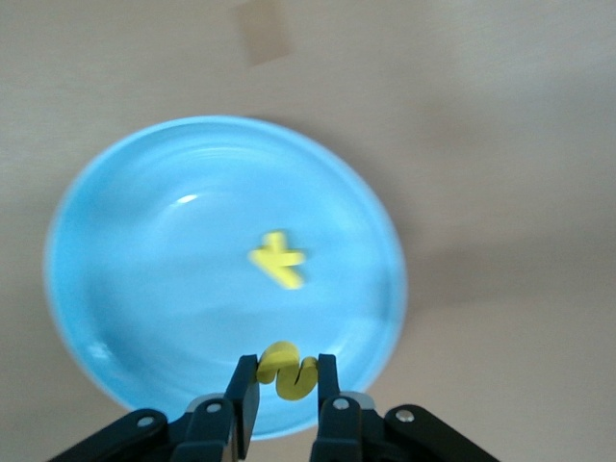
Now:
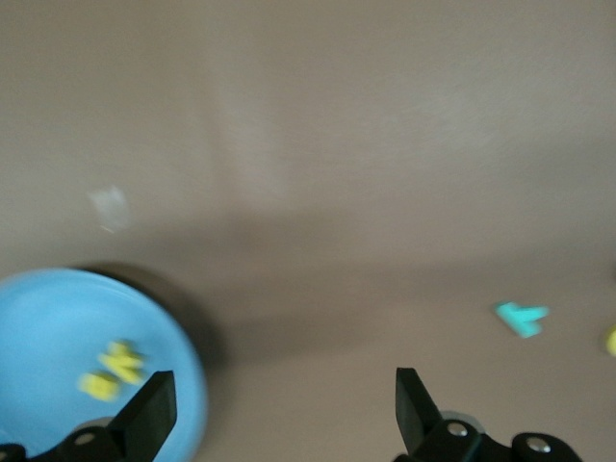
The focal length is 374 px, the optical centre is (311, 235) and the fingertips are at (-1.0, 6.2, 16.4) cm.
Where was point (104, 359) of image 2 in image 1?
[259, 256]
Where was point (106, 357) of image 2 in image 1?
[261, 254]
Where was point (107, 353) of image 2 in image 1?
[262, 249]
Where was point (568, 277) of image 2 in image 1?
out of view
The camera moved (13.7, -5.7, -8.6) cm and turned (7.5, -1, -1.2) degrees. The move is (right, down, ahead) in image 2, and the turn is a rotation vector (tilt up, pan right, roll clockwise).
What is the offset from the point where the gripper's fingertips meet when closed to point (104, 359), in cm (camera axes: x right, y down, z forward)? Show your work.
In image 1: (259, 256)
Lens distortion: small
Without the rotation = (259, 256) rotated by (-7.5, 1, 1.2) degrees = (264, 305)
Shift in x = 264 - 104 = 160 px
Pixels from centre = 264 - 311 = -47 px
Depth = (focal length × move right - pixels from centre × move ahead) / shift = (374 × 13.7 - (-47) × (-8.6)) / 160 = (5123.8 - 404.2) / 160 = 4719.6 / 160 = 29.5 cm
Right of the camera ≈ -16.5 cm
Down from the camera ≈ 9.9 cm
From the fingertips = (right, down, depth) - fingertips = (-16.5, 9.9, 29.5) - (-1.0, 6.2, 16.4) = (-15.5, 3.7, 13.1) cm
Between the fingers? no
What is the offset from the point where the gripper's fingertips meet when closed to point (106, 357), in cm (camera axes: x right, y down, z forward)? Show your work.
In image 1: (261, 254)
Lens distortion: small
Without the rotation = (261, 254) rotated by (-7.5, 1, 1.2) degrees = (266, 303)
Shift in x = 266 - 106 = 160 px
Pixels from centre = 266 - 311 = -45 px
Depth = (focal length × move right - pixels from centre × move ahead) / shift = (374 × 13.7 - (-45) × (-8.6)) / 160 = (5123.8 - 387) / 160 = 4736.8 / 160 = 29.6 cm
Right of the camera ≈ -16.4 cm
Down from the camera ≈ 9.8 cm
From the fingertips = (right, down, depth) - fingertips = (-16.4, 9.8, 29.6) - (-1.0, 6.2, 16.4) = (-15.4, 3.6, 13.2) cm
Between the fingers? no
